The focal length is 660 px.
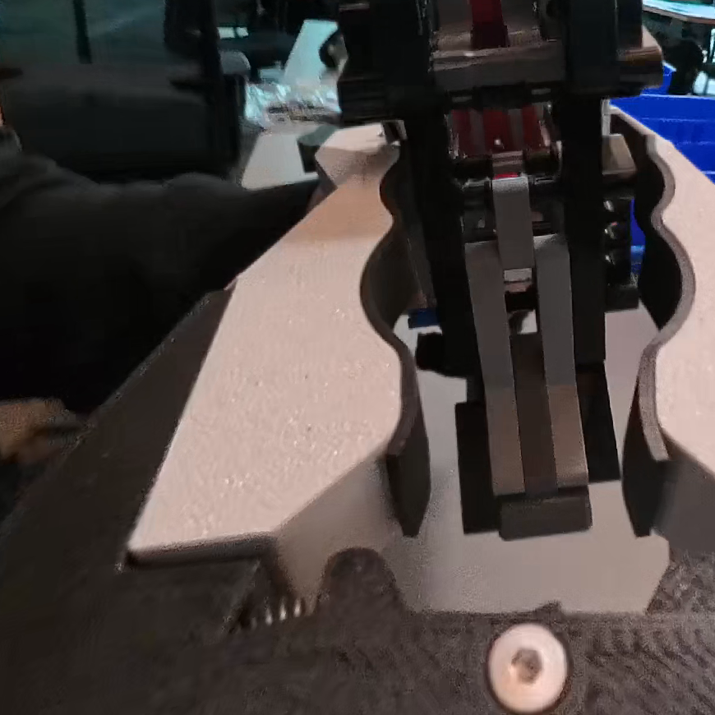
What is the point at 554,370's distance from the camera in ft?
0.473

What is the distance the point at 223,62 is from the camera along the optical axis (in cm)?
150.8

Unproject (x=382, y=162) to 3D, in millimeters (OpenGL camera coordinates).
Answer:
(5, 36, -118)

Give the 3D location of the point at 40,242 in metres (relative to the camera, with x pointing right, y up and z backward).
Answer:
(-0.143, 0.061, -0.358)

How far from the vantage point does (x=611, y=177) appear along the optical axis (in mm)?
121

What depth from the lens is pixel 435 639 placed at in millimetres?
57

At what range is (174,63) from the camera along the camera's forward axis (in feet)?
4.976

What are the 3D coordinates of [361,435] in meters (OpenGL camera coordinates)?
(0.001, -0.007, -0.078)

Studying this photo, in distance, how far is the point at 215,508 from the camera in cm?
7.5

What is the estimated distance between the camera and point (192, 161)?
1.588 metres

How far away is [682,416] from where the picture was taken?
7.1cm

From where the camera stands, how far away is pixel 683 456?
0.221ft
